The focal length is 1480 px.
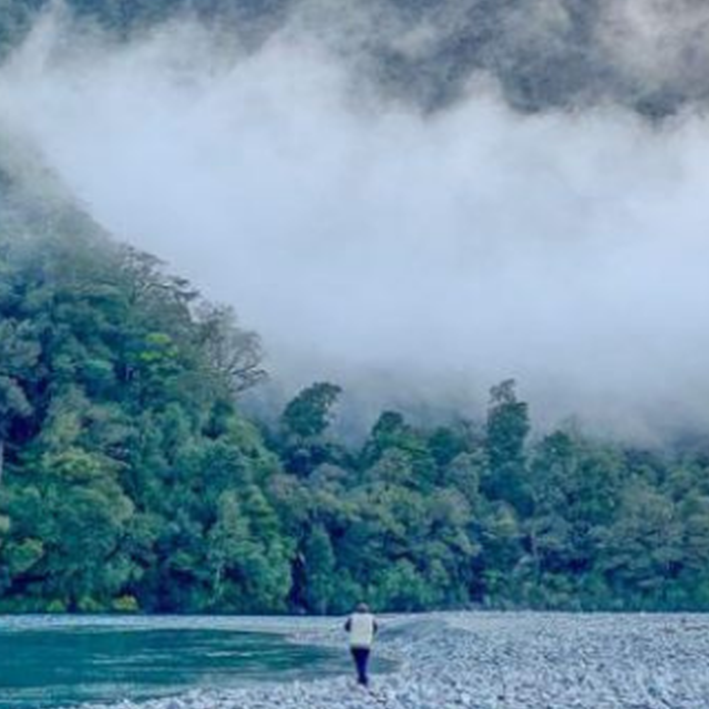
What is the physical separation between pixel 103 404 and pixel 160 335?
19.7 feet

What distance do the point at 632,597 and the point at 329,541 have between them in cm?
1579

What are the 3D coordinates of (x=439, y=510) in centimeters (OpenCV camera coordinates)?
(427, 786, 7503)

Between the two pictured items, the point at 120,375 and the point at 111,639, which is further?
the point at 120,375

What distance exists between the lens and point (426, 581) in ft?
238

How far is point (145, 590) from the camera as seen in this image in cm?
6665

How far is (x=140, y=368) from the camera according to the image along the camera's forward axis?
77.2 meters

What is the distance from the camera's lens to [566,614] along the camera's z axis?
65773 mm

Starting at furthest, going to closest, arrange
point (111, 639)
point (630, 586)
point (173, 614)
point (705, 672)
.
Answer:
point (630, 586) → point (173, 614) → point (111, 639) → point (705, 672)

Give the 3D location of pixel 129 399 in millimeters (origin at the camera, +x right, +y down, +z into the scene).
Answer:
(-11565, 2342, 75705)

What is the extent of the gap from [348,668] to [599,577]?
1765 inches

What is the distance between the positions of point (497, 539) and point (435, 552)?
456cm

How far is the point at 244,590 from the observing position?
68.0 meters

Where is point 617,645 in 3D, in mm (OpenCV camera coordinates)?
(6609, 7351, 37898)

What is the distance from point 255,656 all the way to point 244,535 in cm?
3023

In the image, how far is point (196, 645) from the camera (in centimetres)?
4209

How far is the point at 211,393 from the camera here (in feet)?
255

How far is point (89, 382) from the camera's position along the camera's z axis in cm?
7571

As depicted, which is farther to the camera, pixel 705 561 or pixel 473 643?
pixel 705 561

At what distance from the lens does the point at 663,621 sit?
57.5 meters

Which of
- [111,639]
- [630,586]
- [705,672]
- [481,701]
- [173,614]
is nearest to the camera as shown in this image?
[481,701]

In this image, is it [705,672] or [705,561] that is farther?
[705,561]

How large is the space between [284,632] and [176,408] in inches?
988
